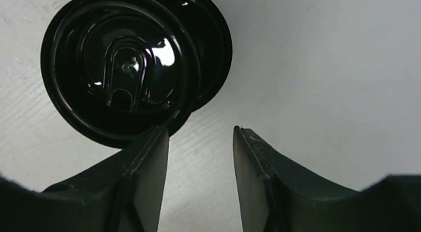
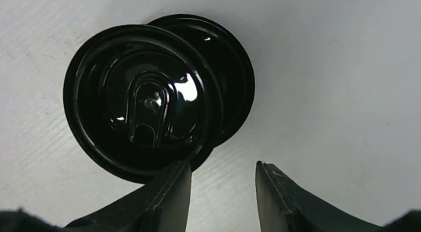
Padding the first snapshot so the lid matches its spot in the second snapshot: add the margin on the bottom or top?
top
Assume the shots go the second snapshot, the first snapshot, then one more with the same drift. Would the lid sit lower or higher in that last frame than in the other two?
higher
